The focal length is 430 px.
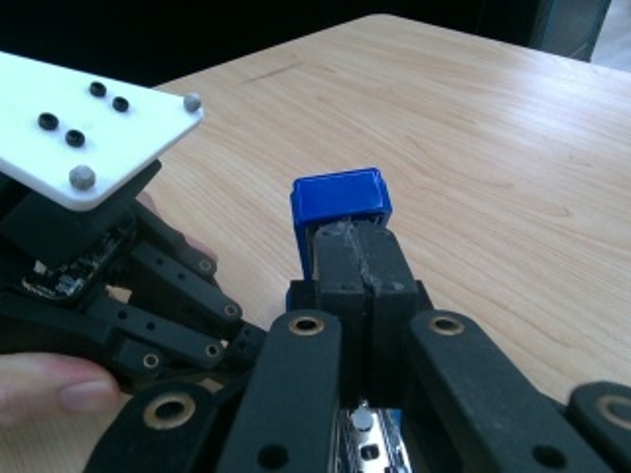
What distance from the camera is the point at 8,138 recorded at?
0.09 meters

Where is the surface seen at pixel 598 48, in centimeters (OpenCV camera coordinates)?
(133.8, -89.1, 200.5)

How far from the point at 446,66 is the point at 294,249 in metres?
0.32

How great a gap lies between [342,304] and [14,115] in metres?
0.09

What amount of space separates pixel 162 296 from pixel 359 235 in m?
0.10

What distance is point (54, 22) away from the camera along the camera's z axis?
2.036ft

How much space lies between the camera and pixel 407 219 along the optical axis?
0.28 meters

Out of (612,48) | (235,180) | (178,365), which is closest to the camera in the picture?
(178,365)

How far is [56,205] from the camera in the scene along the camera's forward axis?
0.12m

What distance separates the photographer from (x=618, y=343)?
20.3 cm

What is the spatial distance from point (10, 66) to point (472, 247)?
0.23 meters

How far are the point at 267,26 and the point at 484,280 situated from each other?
807mm

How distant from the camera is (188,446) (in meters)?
0.05

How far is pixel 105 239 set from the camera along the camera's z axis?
148 millimetres

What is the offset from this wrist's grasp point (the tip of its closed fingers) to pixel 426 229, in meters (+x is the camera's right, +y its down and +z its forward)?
(0.062, -0.011, 0.161)

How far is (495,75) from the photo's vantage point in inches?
17.23

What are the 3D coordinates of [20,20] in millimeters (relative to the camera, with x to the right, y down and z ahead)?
(-411, -301, 594)

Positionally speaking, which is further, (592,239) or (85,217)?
(592,239)

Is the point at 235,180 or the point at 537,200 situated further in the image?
the point at 235,180

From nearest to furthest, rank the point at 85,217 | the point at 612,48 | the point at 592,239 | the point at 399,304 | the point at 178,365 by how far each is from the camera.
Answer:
the point at 399,304
the point at 85,217
the point at 178,365
the point at 592,239
the point at 612,48

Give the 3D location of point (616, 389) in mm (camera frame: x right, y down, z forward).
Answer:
(41, 21, 57)

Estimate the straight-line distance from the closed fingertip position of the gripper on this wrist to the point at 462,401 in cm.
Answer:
6.0

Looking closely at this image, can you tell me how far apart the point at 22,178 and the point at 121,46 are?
0.72 meters

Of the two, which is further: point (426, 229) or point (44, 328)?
point (426, 229)

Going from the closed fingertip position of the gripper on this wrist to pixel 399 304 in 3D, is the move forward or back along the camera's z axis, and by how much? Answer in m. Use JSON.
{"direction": "back", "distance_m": 0.035}

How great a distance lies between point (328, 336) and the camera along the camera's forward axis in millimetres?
68

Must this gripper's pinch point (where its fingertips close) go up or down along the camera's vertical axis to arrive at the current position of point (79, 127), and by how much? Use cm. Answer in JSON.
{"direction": "up", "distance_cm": 3.4}
